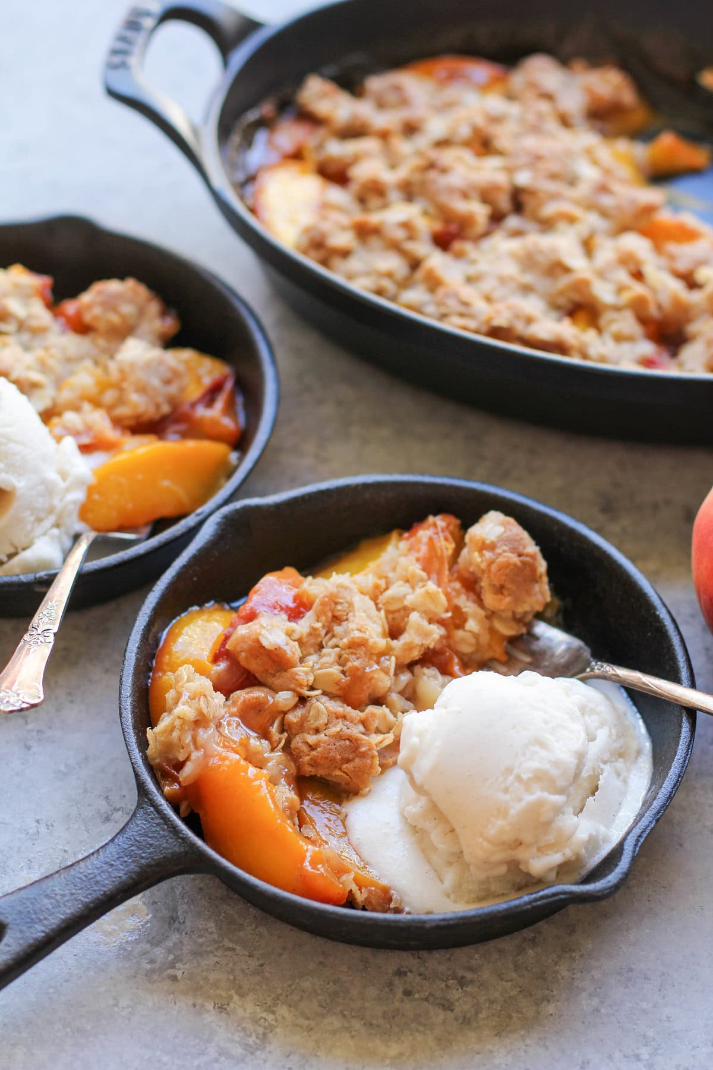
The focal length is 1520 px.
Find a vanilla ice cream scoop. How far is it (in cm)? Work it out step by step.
Location: (504, 790)
Opposite edges: (365, 856), (640, 723)
Apparent size = sqrt((640 - 365)^2 + (856 - 723)^2) = 305 px
Actual size: about 8.6 cm
Depth = focal length * actual size / apparent size = 1520 * 8.6 / 305 = 42.9 cm
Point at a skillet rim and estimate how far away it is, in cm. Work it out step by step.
Location: (366, 919)
Opposite edges: (119, 696), (675, 791)
Apparent size = sqrt((675 - 119)^2 + (791 - 696)^2) = 564 px
Actual size: about 15.2 cm
Depth = focal length * actual size / apparent size = 1520 * 15.2 / 564 = 41.0 cm
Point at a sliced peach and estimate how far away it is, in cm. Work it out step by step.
Location: (259, 830)
Opposite edges: (202, 771), (334, 903)
Apparent size = sqrt((334 - 202)^2 + (903 - 771)^2) = 187 px
Actual size: about 5.2 cm
Depth = focal length * actual size / apparent size = 1520 * 5.2 / 187 = 42.3 cm
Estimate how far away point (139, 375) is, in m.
0.554
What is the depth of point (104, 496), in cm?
51.9
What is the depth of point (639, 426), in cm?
56.0
